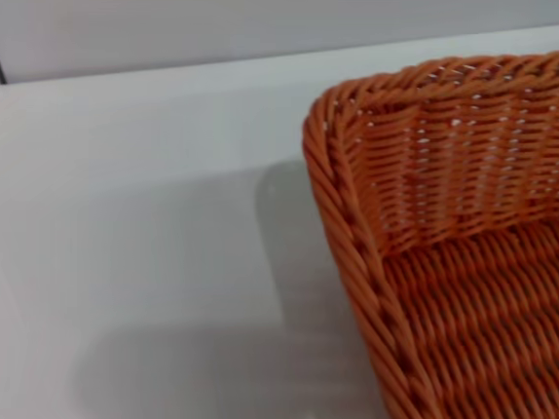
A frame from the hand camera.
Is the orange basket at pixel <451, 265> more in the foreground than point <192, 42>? Yes
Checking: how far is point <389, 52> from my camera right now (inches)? That's 17.2 inches.
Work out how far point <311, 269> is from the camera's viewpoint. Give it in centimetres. 32.4 centimetres from the camera.
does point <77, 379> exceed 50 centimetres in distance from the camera No
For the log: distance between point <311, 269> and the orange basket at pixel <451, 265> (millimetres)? That's roughly 79 millimetres.
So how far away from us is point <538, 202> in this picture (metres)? The depth is 0.354 metres.
